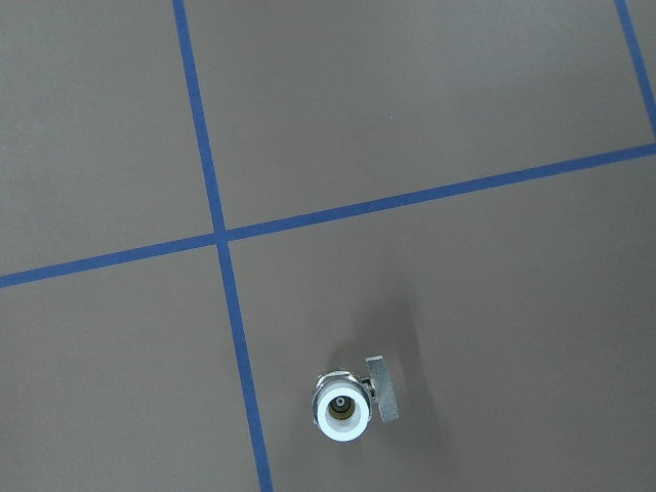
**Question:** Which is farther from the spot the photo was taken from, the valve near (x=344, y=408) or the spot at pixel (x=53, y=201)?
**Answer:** spot at pixel (x=53, y=201)

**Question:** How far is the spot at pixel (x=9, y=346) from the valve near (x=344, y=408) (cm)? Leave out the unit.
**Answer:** 29.1

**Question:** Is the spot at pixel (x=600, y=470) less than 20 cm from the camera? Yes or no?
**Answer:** no

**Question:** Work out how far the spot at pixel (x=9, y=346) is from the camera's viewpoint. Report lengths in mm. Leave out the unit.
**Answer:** 400

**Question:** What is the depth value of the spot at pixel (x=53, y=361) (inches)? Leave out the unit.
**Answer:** 15.7

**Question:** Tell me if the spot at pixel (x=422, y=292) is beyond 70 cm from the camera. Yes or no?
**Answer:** no

